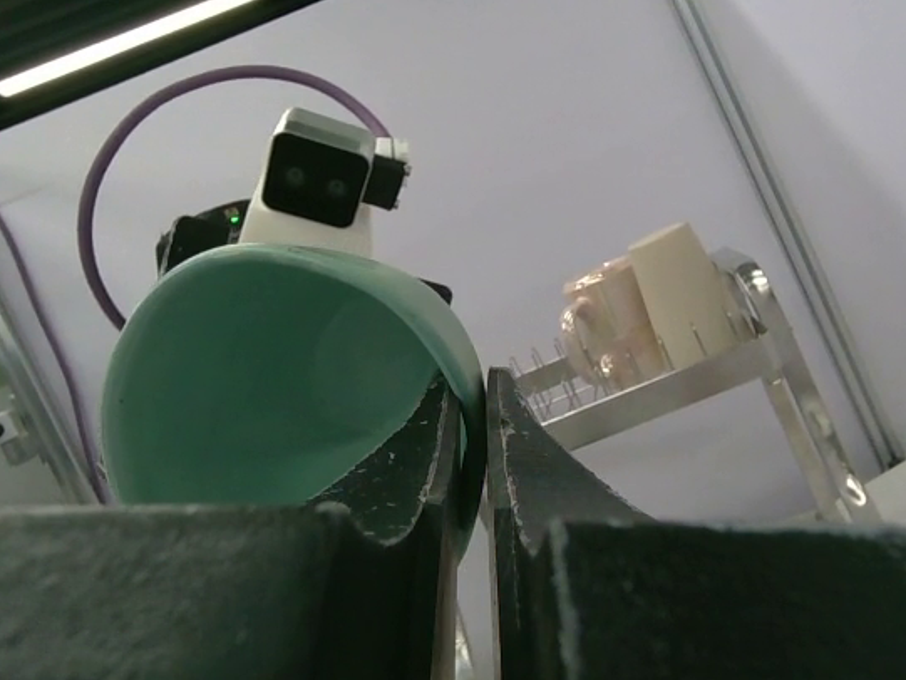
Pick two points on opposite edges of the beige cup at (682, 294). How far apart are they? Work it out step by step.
True size ≈ 6.9 cm
Opposite edges: (647, 307), (721, 282)
Size in pixels = √((721 - 647)² + (307 - 282)²) = 78 px
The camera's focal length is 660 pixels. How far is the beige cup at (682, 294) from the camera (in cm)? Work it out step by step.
Depth = focal length · true size / size in pixels = 660 · 6.9 / 78 = 58.4 cm
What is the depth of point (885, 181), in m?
0.743
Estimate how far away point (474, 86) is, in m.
0.907
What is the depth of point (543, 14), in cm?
91.7
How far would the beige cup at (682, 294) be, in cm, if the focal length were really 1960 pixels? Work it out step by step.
Depth = focal length · true size / size in pixels = 1960 · 6.9 / 78 = 173.4 cm
